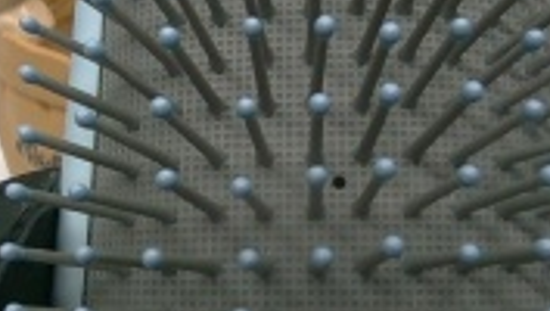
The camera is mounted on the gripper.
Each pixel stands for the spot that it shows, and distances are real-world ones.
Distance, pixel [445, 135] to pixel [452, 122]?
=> 0.008 m.
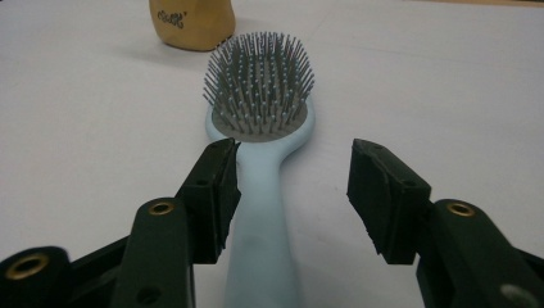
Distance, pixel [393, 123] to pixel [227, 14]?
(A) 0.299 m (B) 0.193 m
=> B
